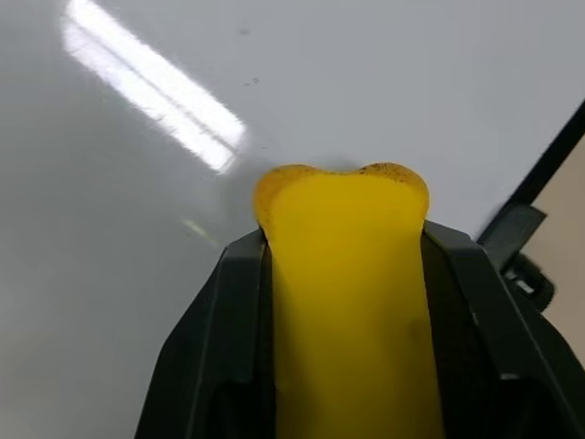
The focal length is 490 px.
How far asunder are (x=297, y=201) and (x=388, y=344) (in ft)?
0.10

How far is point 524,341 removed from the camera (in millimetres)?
65

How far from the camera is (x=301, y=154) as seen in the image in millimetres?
116

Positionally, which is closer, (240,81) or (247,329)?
(247,329)

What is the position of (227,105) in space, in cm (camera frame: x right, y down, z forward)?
(-1.5, -2.7, 11.5)

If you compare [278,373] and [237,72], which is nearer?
[278,373]

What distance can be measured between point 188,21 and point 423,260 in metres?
0.08

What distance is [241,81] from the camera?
0.380 ft

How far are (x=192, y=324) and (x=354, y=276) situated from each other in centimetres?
3.0

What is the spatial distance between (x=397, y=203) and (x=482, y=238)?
35 mm

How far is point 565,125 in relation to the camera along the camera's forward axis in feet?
0.39

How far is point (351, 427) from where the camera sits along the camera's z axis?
0.08 meters

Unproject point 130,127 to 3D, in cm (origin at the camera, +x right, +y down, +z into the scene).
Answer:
(-3.7, -2.1, 11.3)

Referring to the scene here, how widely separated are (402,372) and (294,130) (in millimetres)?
61

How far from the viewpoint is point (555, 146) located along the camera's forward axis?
0.12 m

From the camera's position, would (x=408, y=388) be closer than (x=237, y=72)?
Yes

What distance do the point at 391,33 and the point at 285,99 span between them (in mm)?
31

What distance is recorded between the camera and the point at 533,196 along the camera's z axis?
118 mm

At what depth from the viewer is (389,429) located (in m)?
0.08

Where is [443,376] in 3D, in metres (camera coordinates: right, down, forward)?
(0.024, 0.025, 0.078)

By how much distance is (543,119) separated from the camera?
118mm
